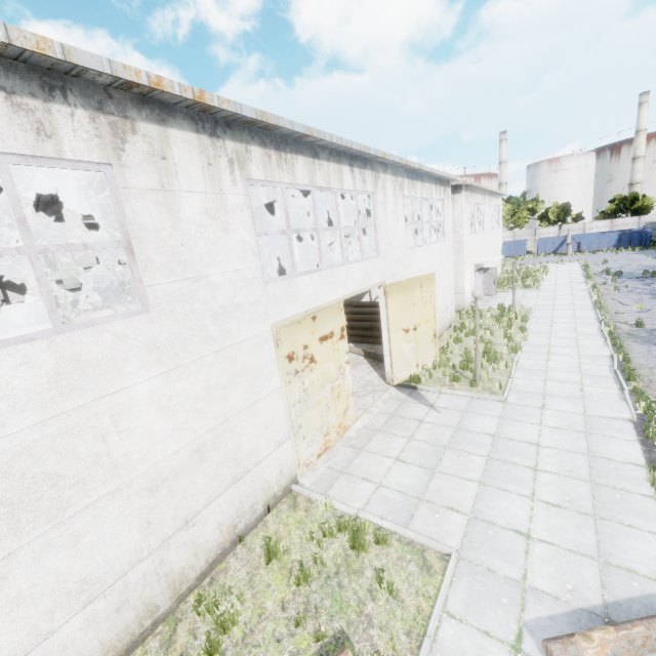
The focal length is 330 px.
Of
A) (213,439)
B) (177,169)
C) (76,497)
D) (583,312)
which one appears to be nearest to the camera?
(76,497)

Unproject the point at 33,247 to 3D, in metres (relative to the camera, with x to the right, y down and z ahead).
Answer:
(-3.50, -0.96, 3.90)

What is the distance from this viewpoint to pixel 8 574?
379 centimetres

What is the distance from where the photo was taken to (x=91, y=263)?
133 ft

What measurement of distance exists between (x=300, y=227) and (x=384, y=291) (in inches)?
569

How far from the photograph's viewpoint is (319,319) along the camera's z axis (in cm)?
845

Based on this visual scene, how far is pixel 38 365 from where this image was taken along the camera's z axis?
393cm

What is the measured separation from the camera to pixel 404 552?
5969mm

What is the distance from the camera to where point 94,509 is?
448 centimetres

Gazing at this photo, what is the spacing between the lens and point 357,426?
10086 millimetres

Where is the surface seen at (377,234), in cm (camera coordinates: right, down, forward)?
(168, -317, 1109)

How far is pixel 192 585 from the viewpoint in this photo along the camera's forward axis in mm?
5762

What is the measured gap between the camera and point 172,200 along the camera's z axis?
5.20m

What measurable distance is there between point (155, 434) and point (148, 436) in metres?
0.11

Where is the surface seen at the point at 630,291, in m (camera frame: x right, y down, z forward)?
(19.98, -2.40, 21.64)

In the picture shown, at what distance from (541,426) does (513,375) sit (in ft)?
10.3

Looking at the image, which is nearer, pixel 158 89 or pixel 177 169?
pixel 158 89

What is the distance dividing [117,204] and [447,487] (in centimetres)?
821

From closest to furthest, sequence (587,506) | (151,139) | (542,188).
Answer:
(151,139) < (587,506) < (542,188)

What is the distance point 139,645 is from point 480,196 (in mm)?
27959

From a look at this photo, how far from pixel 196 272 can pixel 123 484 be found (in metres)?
3.41

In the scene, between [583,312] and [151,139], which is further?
[583,312]

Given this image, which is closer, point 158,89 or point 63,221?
point 158,89
